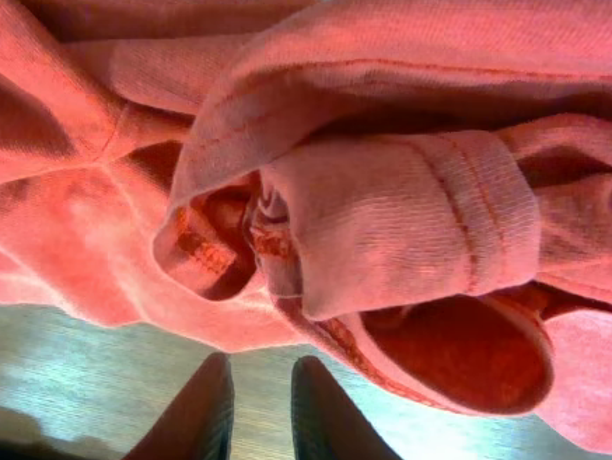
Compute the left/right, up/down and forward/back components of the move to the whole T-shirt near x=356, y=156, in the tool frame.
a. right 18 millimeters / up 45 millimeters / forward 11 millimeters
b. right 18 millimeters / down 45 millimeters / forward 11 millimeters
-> a
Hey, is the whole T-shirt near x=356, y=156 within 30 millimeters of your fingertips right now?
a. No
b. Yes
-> a
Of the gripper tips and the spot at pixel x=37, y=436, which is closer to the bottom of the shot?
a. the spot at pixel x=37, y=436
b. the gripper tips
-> a
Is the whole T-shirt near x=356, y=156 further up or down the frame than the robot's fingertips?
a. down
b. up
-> b
